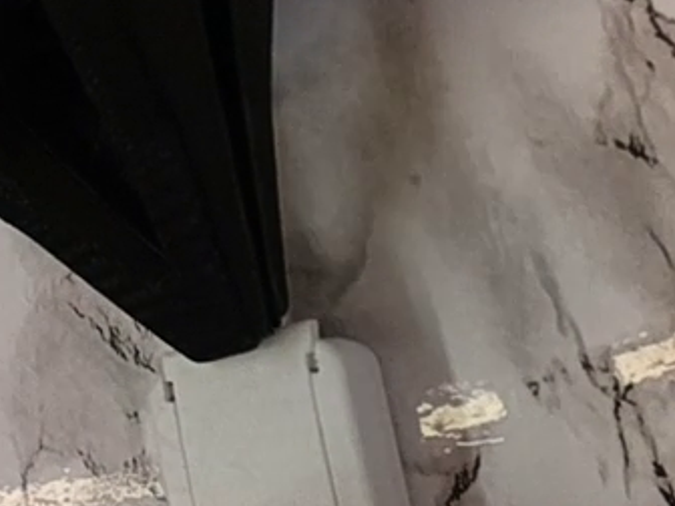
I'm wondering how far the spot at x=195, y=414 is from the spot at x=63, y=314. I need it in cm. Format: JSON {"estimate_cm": 5.1}
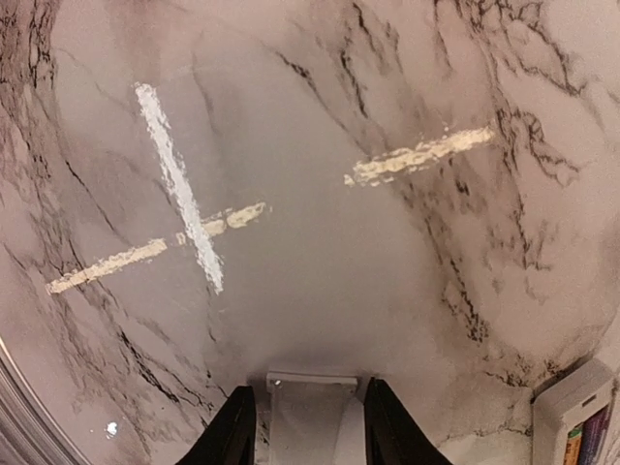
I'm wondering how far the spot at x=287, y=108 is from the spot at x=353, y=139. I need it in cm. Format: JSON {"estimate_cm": 1.7}
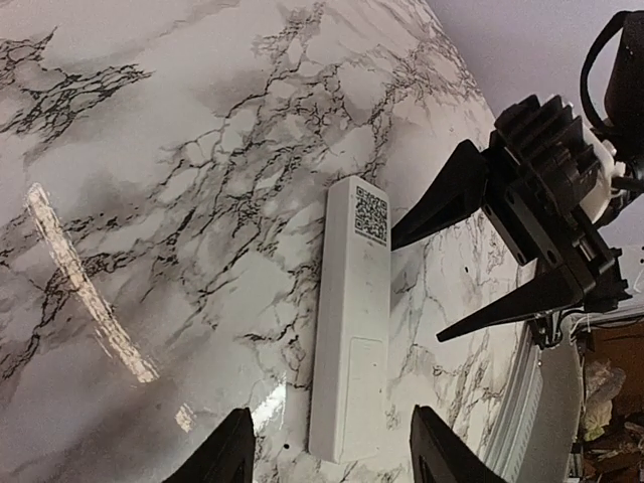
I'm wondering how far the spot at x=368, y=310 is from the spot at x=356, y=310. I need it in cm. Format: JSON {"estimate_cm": 0.9}
